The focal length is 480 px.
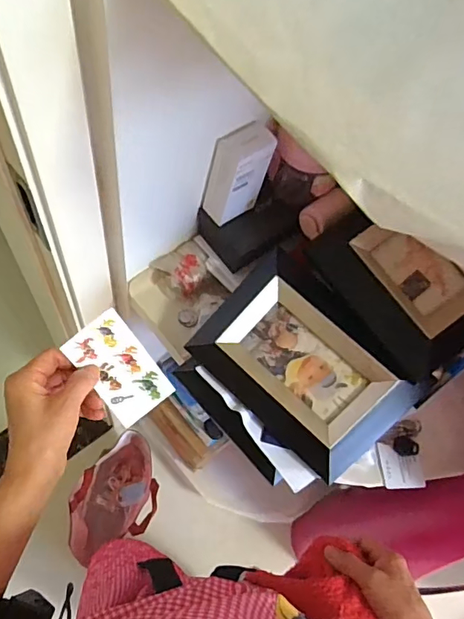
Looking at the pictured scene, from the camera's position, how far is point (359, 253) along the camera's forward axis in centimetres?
58.9

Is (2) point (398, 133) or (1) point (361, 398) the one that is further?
(1) point (361, 398)

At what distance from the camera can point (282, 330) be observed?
626mm

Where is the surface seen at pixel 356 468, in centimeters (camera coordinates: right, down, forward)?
(16.5, 21.8, 64.0)

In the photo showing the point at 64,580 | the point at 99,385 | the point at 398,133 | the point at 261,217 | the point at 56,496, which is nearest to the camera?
the point at 398,133

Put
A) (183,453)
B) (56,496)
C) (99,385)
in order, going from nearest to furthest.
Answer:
(99,385), (56,496), (183,453)

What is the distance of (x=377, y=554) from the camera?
0.475 meters

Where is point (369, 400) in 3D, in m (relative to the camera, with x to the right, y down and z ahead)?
(0.160, 0.115, 0.583)

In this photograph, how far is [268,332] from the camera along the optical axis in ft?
2.055

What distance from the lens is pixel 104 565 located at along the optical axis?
0.639m

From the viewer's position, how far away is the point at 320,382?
0.604 m

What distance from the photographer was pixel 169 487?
1.320m

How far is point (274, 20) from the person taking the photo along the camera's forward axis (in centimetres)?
33.3

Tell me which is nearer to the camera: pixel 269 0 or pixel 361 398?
pixel 269 0

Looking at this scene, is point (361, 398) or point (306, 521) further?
point (306, 521)

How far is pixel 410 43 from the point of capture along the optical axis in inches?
13.30

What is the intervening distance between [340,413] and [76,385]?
1.126 ft

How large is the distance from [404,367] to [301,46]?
1.209 feet

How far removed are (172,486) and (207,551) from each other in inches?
8.43

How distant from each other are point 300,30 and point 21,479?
344 millimetres

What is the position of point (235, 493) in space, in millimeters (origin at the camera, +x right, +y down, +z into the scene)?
(10, 521, 1280)

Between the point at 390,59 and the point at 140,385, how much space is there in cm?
27.8

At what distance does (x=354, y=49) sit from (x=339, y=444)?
0.399 meters
